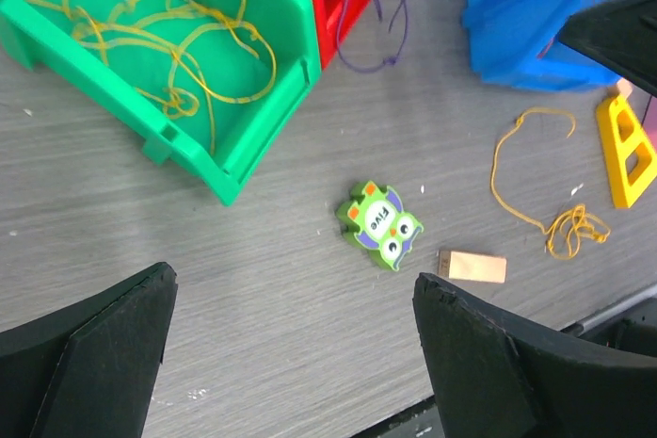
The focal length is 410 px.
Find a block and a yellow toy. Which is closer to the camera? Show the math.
Block: at (463, 266), depth ≈ 37.6 cm
Yellow toy: at (624, 138), depth ≈ 49.7 cm
Compare the depths: 37.6 < 49.7
Closer to the camera: block
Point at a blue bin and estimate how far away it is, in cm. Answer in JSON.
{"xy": [519, 56], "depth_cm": 33.9}
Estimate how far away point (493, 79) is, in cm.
37.1
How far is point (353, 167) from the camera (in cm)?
34.1
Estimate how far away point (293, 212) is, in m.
0.317
